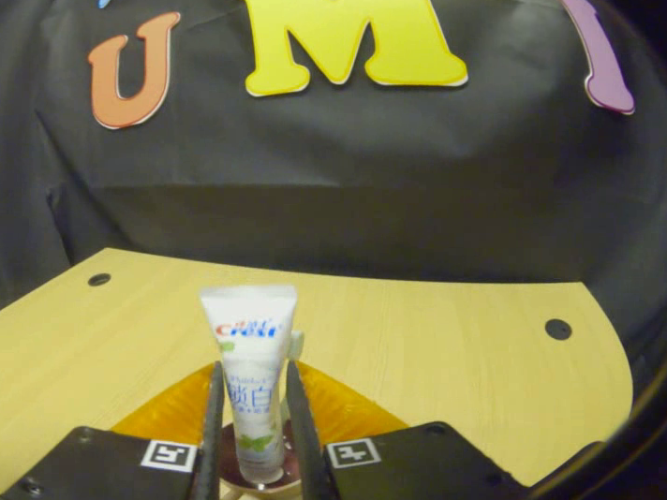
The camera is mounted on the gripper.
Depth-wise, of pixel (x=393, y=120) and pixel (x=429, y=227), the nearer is pixel (x=393, y=120).
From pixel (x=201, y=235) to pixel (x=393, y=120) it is 425 mm.
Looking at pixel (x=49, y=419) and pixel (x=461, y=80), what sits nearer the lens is pixel (x=49, y=419).
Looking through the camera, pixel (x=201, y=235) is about 541 mm away.
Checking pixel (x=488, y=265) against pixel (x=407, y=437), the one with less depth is pixel (x=407, y=437).
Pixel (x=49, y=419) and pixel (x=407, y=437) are 368 mm apart.
